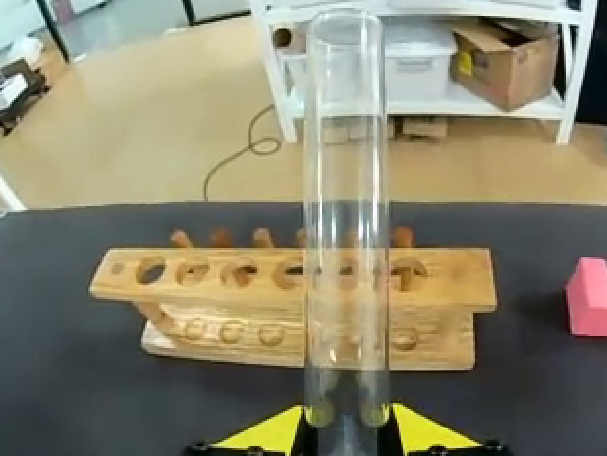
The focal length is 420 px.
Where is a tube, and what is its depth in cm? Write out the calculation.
Position in the image: (342, 134)
Edges: (307, 341), (387, 341)
Apparent size = 387 - 307 = 80 px
Actual size: about 2.0 cm
Distance = focal length * actual size / apparent size = 420 * 2.0 / 80 = 10.5 cm
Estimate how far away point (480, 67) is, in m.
1.38
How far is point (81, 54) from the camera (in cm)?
313.5
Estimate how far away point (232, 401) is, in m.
0.26
